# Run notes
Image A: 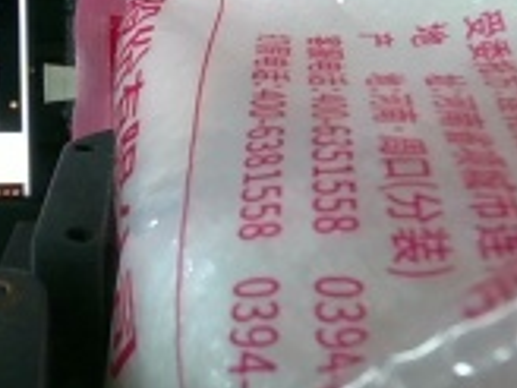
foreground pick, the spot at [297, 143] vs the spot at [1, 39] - the spot at [297, 143]
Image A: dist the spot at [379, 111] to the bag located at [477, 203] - 0.02 metres
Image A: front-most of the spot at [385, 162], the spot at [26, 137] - the spot at [385, 162]
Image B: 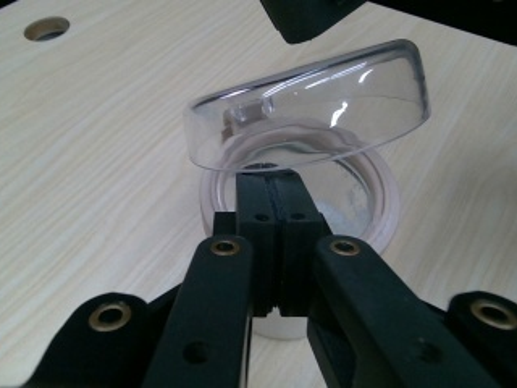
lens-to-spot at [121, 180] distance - 0.26 metres
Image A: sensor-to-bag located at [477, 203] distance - 0.08 metres
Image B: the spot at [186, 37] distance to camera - 0.36 metres
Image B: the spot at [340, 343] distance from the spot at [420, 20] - 0.41 metres
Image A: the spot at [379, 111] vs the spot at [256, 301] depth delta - 0.02 metres
